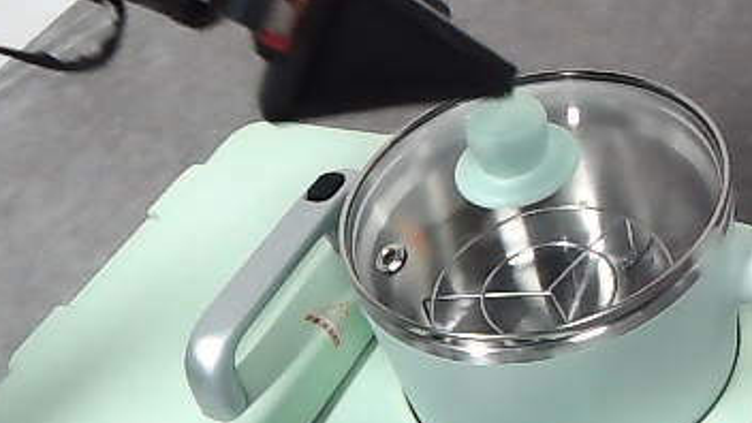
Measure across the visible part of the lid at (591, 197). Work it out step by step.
Actual size ≈ 15.1 cm
Opposite edges: (353, 273), (724, 155)
Apparent size = √((724 - 353)² + (273 - 155)²) = 389 px
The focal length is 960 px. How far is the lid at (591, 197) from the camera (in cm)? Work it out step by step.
Distance from the camera = focal length · actual size / apparent size = 960 · 15.1 / 389 = 37.3 cm
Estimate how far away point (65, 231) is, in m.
0.747
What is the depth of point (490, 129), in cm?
36.2
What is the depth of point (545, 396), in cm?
35.8
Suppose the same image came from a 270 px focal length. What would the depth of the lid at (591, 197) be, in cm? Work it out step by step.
Distance from the camera = focal length · actual size / apparent size = 270 · 15.1 / 389 = 10.5 cm
